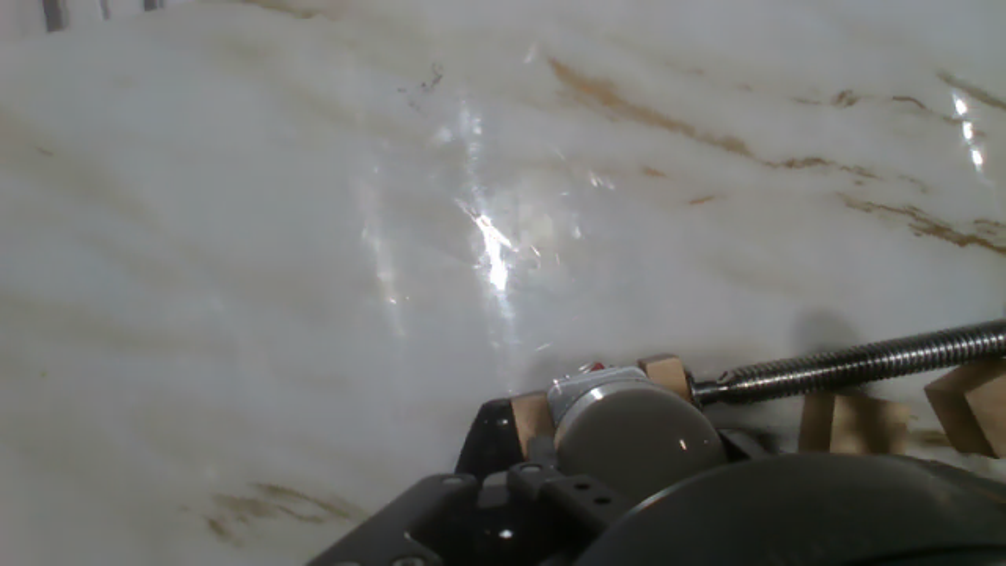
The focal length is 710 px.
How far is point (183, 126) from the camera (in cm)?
31.5
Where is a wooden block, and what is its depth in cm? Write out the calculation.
Pixel: (965, 393)
Opposite edges: (965, 365), (965, 453)
Apparent size = 453 - 365 = 88 px
Actual size ≈ 3.7 cm
Distance from the camera = focal length · actual size / apparent size = 710 · 3.7 / 88 = 29.9 cm
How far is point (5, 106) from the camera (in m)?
0.315
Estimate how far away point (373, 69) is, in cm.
31.6
